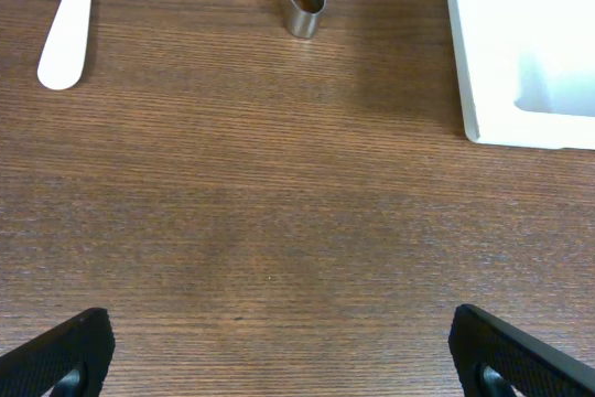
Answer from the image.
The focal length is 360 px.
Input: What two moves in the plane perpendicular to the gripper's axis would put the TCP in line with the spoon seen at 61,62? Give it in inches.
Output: Left by 4.7 in, then up by 2.1 in.
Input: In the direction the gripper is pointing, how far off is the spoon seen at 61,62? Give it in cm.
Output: 13.4 cm.
